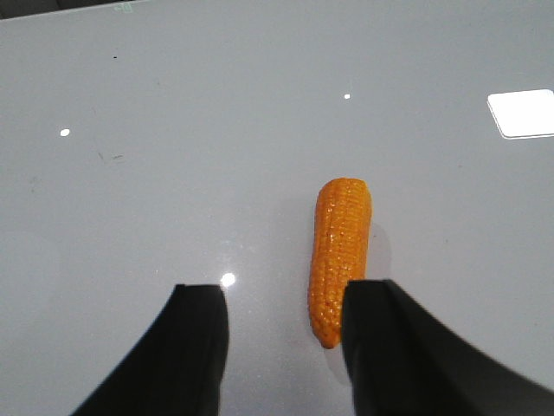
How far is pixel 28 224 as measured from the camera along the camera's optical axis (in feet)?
1.38

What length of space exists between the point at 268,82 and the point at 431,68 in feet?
0.62

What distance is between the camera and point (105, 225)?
15.99 inches

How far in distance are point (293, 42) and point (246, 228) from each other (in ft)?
1.02

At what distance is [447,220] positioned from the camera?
35.5 cm

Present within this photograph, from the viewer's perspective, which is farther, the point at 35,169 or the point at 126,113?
the point at 126,113

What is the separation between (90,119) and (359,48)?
34.6cm

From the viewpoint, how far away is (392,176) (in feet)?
1.30

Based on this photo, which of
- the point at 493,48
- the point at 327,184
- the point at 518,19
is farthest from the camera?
the point at 518,19

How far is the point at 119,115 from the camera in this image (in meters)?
0.52

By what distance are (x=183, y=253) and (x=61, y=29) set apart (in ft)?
1.78

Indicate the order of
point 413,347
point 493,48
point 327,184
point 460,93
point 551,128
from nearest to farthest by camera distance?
point 413,347
point 327,184
point 551,128
point 460,93
point 493,48

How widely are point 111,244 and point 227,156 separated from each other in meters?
0.14

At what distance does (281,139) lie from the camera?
1.478 feet

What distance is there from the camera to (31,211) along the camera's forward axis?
43.3cm

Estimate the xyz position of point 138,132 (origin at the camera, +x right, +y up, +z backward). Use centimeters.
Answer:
(-15.6, 7.6, -49.5)

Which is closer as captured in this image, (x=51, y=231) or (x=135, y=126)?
(x=51, y=231)

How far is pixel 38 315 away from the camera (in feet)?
1.15

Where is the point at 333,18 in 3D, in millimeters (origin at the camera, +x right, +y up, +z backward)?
(84, 253, -605)

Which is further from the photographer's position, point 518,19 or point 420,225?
point 518,19

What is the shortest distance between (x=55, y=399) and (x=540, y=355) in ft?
1.08

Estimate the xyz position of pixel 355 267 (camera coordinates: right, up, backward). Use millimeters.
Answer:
(57, -48, -297)

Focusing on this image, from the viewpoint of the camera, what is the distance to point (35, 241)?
1.329ft
